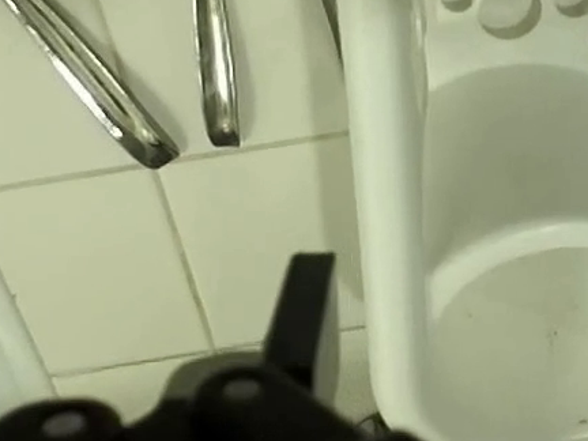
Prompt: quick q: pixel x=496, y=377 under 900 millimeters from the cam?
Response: yes

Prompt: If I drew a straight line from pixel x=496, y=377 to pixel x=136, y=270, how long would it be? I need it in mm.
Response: 187

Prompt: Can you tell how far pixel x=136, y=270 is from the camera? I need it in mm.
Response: 486

